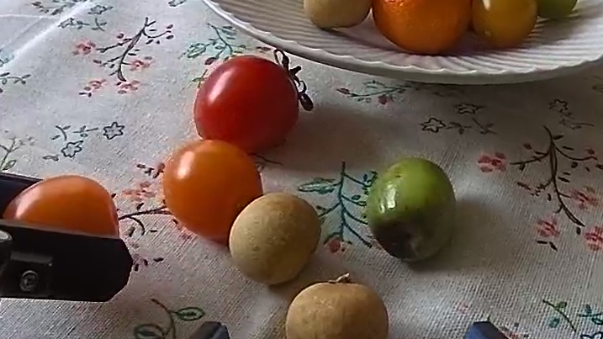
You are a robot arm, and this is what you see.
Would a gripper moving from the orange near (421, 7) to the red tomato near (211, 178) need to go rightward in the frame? no
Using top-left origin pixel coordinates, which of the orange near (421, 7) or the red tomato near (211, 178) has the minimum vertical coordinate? the orange
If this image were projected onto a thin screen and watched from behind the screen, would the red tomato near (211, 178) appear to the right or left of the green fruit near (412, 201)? right
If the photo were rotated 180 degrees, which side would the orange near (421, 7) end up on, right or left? left
